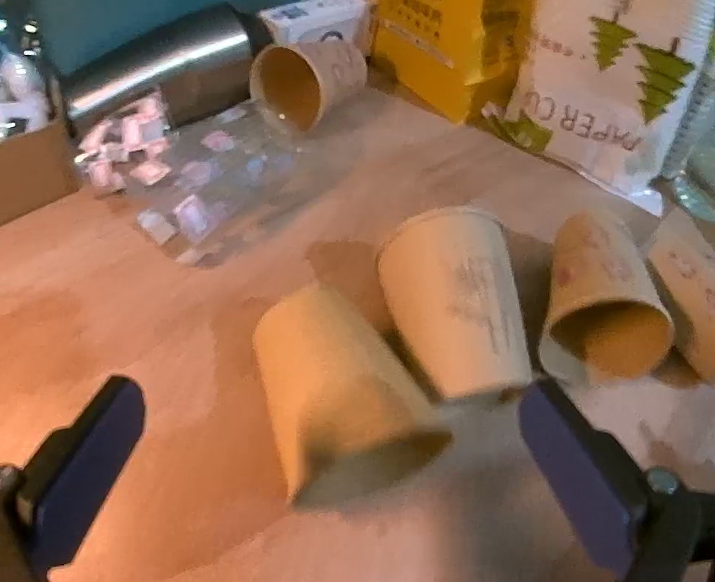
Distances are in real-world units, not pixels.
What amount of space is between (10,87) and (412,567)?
0.391 meters

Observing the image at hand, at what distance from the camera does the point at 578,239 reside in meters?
0.233

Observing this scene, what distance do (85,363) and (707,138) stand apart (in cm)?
48.5

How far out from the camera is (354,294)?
257mm

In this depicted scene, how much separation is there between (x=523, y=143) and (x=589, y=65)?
0.305 feet

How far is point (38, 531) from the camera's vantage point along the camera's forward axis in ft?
0.187

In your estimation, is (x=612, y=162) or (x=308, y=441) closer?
(x=308, y=441)

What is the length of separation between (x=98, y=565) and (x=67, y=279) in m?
0.169

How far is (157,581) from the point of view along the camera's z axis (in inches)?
6.05

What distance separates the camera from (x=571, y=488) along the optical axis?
83 mm

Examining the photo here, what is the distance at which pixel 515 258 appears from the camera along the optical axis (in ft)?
0.928

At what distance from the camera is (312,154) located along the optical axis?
0.329 m

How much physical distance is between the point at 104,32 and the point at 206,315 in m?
0.242

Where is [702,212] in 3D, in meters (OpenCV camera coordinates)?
(0.317, -0.063, 0.325)

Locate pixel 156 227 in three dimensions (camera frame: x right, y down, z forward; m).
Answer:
(-0.125, -0.039, 0.262)

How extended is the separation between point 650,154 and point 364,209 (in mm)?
236

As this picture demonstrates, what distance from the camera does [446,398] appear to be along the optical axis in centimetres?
17.9

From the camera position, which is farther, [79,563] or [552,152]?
[552,152]

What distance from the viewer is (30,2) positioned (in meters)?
0.222

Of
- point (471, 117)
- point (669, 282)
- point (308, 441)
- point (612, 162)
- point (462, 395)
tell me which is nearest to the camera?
point (308, 441)

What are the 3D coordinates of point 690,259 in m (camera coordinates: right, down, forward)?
(0.199, -0.015, 0.219)

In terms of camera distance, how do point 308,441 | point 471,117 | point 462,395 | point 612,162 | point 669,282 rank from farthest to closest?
point 471,117 > point 612,162 > point 669,282 > point 462,395 > point 308,441

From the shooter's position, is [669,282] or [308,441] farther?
[669,282]
